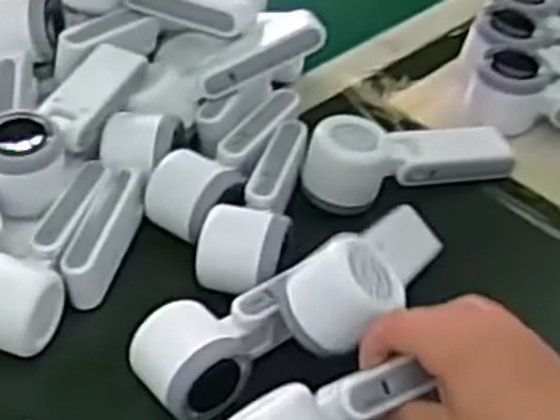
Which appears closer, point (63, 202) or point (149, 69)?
point (63, 202)

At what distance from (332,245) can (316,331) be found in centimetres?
5.1

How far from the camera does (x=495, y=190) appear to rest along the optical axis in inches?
28.94

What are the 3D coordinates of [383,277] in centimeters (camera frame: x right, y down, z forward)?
(6.0, 4.0, 55.9)

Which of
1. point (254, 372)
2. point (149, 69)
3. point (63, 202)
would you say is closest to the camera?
point (254, 372)

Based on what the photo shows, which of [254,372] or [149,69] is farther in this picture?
[149,69]

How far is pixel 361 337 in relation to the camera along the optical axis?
0.53 metres

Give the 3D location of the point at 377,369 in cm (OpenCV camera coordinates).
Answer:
(5.2, 8.8, 51.6)

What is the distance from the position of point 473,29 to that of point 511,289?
0.25 meters

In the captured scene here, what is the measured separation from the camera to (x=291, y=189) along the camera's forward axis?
28.05 inches

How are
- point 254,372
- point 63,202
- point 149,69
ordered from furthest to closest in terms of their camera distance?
1. point 149,69
2. point 63,202
3. point 254,372

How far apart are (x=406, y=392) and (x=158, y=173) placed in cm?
25.1

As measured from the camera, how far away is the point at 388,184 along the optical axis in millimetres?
717

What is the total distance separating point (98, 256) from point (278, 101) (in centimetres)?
20.9

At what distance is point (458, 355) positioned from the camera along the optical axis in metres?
0.49

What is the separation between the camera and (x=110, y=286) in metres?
0.64

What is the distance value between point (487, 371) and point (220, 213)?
0.709 feet

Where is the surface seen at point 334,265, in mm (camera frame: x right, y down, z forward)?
(30, 33, 545)

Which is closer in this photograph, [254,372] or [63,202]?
[254,372]

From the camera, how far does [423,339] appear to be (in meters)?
0.50

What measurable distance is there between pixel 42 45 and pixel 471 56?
35.1 centimetres

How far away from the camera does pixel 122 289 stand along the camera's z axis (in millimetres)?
643

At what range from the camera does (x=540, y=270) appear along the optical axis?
0.69 m
